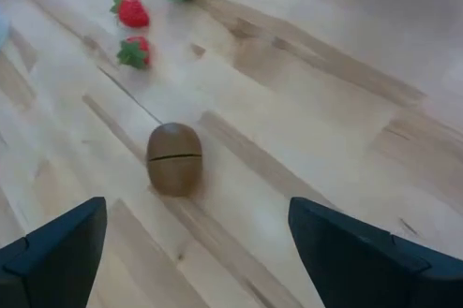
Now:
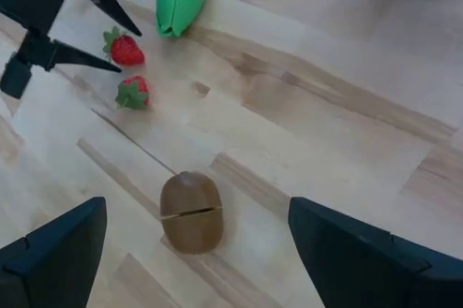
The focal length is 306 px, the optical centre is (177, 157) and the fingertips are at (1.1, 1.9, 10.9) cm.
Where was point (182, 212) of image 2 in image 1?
[164, 156]
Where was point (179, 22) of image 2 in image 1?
out of view
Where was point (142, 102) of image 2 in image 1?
[143, 60]
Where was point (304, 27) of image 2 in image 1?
out of view
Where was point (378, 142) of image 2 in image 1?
[351, 105]
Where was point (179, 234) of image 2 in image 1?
[160, 176]
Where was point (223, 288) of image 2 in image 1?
[198, 232]
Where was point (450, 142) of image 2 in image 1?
[417, 106]
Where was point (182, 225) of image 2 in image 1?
[163, 166]
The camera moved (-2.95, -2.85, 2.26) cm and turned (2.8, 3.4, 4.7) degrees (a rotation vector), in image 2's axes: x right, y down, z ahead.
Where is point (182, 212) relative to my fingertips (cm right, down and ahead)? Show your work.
Match in image 1: (164, 156)
Lens distortion: small
With the camera's turn undone = (164, 156) rotated by (-2.8, -3.4, -4.7) degrees = (146, 173)
Shift in y = 173 − 212 = -39 px
Pixels from centre = 173 − 157 = 16 px
Depth = (focal length × move down − pixels from centre × move ahead) / shift = (306 × (-2.85) − 16 × 2.26) / (-39) = (-872.1 − 36.16) / (-39) = -908.26 / (-39) = 23.3 cm
Right of the camera = (x − centre x) × depth / focal length = (182 − 177) × 23.3 / 306 = 0.4 cm
Down from the camera = (y − centre y) × depth / focal length = (212 − 157) × 23.3 / 306 = 4.2 cm
Offset = (right, down, depth) − fingertips = (0.4, 4.2, 23.3) − (1.1, 1.9, 10.9) = (-0.7, 2.3, 12.4) cm
Between the fingers? no
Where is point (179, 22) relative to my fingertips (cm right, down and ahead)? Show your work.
Match in image 1: out of view, so can't triangulate
Depth by eye ≈ 29.7 cm
Right of the camera = (x − centre x) × depth / focal length = (179 − 177) × 29.7 / 306 = 0.2 cm
Down from the camera = (y − centre y) × depth / focal length = (22 − 157) × 29.7 / 306 = -13.1 cm
Offset = (right, down, depth) − fingertips = (0.2, -13.1, 29.7) − (1.1, 1.9, 10.9) = (-0.9, -15.0, 18.8) cm
Between the fingers? no
